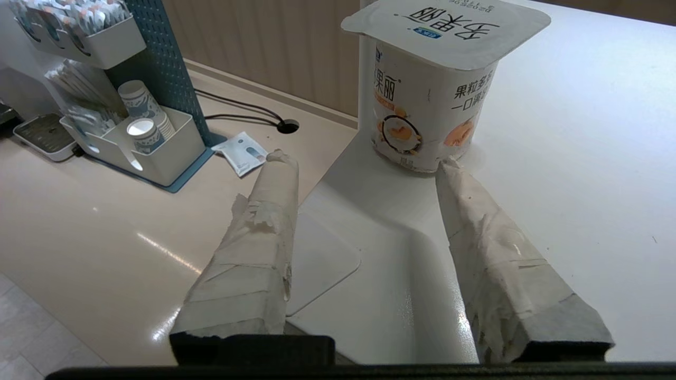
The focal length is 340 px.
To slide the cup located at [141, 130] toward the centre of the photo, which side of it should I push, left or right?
left

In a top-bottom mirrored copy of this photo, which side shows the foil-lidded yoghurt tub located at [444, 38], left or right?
right

